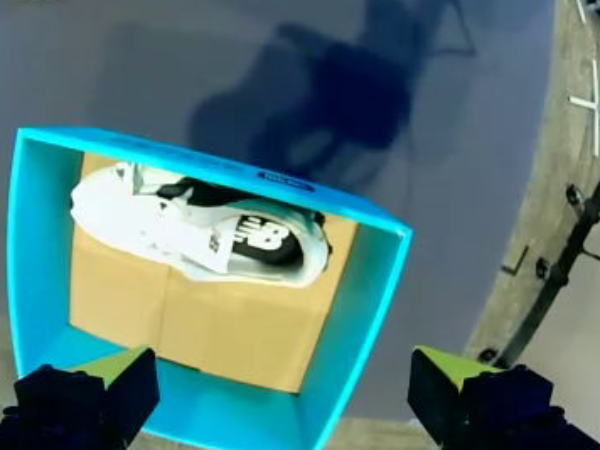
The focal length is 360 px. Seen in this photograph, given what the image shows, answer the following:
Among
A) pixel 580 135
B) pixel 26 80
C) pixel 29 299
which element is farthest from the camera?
pixel 580 135

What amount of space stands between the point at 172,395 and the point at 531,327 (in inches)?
64.18

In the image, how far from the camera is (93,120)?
380mm

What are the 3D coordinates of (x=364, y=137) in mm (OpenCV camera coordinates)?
(78, -104, 412)

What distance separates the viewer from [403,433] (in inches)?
60.30

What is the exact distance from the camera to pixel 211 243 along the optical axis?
0.314 m

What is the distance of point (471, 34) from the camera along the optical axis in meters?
0.390

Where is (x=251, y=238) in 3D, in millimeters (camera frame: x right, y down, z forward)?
(-51, 15, 381)

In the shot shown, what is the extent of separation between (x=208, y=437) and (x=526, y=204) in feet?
4.797

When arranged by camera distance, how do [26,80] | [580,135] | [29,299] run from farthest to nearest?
[580,135] > [26,80] > [29,299]

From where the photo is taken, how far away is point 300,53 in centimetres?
38.4

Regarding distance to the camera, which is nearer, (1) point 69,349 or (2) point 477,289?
(1) point 69,349

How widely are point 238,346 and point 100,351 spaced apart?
19.6 centimetres

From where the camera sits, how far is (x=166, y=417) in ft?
1.169

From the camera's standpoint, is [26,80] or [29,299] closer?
[29,299]

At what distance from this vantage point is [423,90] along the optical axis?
1.325ft

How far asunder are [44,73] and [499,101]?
62.1 centimetres

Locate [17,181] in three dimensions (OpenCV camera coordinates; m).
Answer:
(-0.266, -0.040, 0.258)

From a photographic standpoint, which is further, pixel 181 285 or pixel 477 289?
pixel 477 289

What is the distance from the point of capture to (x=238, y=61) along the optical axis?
14.98 inches

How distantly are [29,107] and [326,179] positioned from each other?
0.417m

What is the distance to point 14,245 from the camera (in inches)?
10.72

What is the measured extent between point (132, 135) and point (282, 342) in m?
0.329
